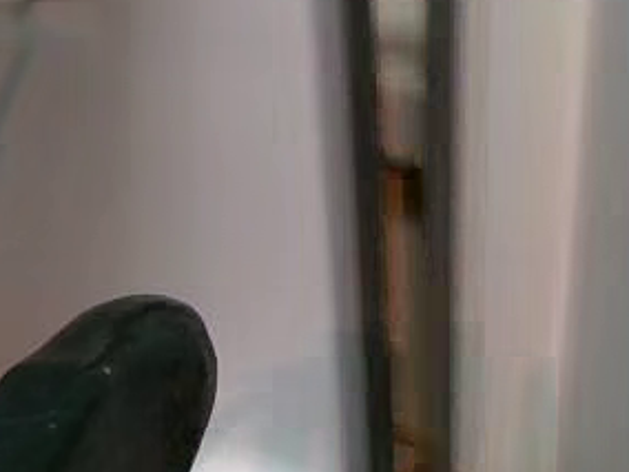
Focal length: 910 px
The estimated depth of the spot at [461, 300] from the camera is 284 mm.
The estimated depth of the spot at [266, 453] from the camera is 347 mm.
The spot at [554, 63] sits 235 mm from the camera.
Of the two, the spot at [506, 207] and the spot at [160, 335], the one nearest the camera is the spot at [160, 335].
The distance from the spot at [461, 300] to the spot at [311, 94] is 80 mm.
